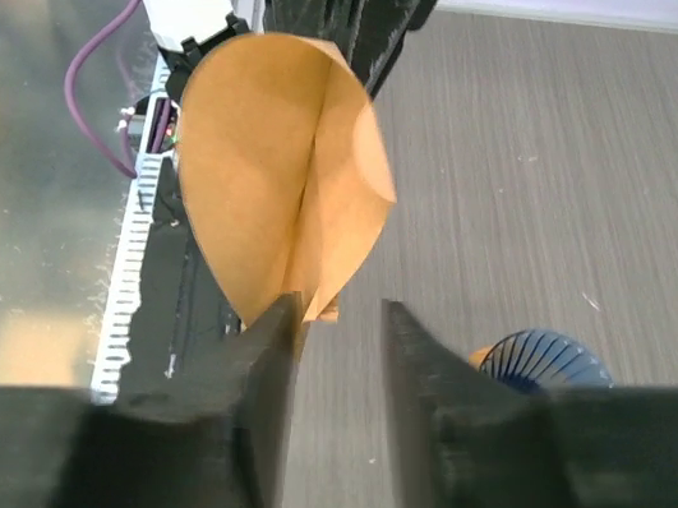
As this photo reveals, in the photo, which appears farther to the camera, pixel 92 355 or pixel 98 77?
pixel 98 77

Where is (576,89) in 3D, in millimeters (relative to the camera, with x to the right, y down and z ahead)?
(317, -219, 655)

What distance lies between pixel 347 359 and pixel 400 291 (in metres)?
0.090

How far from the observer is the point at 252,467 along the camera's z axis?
7.4 cm

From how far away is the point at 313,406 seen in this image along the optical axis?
0.469 m

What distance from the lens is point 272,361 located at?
100 millimetres

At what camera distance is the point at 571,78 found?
2.175ft

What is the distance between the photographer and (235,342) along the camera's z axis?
105mm

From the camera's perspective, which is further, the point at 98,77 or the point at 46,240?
the point at 98,77

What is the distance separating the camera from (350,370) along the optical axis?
0.485m

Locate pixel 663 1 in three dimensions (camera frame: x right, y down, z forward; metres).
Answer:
(0.503, -0.391, 0.755)

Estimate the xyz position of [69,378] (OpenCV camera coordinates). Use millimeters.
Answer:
(-247, 114, 460)

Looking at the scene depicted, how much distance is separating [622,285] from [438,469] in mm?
576

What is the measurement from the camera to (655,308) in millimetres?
540

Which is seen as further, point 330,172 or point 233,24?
point 233,24

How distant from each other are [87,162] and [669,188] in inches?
27.05

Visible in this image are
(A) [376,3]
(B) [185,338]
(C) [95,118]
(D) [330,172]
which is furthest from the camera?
(C) [95,118]

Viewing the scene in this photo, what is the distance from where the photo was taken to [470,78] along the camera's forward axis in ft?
2.123

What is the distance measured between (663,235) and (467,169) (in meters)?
0.243

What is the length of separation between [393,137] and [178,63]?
0.855ft

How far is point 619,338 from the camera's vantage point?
522mm

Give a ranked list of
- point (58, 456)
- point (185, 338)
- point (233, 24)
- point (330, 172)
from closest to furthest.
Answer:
point (58, 456), point (330, 172), point (233, 24), point (185, 338)

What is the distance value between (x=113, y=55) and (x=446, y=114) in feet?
1.368
